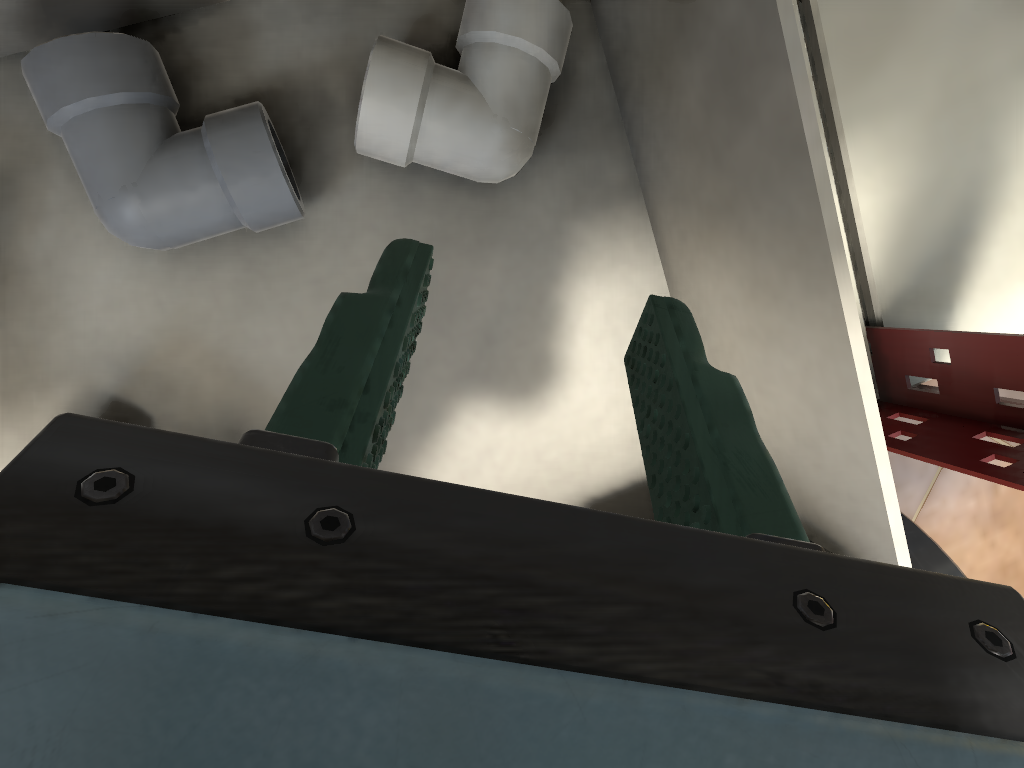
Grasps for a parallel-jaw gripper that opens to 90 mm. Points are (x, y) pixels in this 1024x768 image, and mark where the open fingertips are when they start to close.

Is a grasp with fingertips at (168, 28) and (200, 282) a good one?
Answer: Yes

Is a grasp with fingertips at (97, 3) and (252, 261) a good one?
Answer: No

